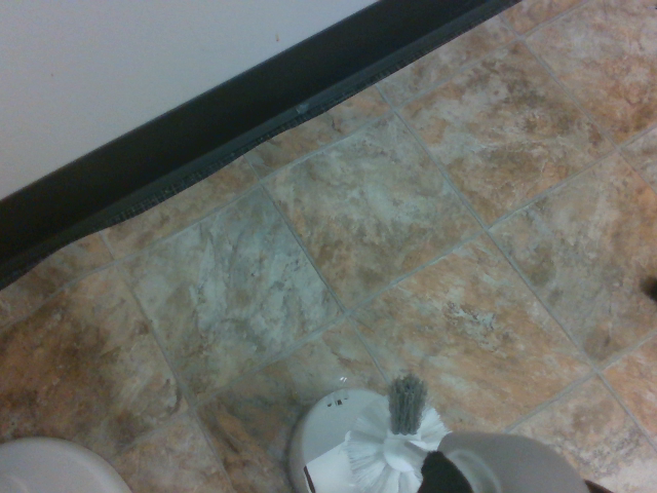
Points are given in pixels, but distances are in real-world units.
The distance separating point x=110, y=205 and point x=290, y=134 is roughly 23.3cm.
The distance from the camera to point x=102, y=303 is 70.4cm.
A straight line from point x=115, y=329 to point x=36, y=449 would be 14.0cm long.
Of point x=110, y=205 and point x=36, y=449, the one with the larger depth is point x=110, y=205.
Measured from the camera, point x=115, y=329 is 69.3cm away.
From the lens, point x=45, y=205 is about 69.5cm away.
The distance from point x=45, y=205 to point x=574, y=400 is 60.4cm.
